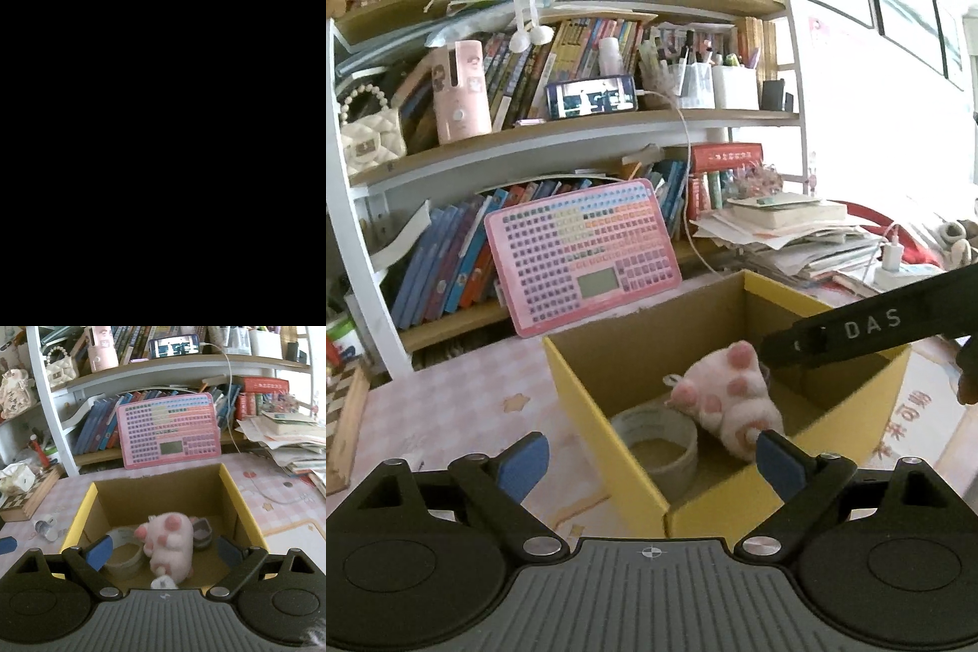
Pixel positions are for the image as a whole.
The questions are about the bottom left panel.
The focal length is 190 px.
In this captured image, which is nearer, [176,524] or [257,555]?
[257,555]

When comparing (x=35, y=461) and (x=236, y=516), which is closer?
(x=236, y=516)

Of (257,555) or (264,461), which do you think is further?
(264,461)

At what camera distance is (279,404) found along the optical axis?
1.833 feet

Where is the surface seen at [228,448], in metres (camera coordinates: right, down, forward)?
(0.225, -0.139, 0.608)

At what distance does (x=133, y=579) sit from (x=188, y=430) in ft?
1.528

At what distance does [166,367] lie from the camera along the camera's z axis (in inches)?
22.04

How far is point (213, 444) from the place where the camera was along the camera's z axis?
581 mm

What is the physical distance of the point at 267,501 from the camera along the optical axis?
0.382m

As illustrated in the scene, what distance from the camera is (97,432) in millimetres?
652

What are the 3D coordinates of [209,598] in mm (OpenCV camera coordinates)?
(15, 35, 51)

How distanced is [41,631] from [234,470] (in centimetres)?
54.1

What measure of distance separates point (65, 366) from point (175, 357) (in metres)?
0.349

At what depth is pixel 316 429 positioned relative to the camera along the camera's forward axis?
41.3 centimetres

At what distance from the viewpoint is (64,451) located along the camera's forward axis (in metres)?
0.595

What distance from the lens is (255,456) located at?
1.849ft

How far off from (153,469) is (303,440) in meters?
0.462
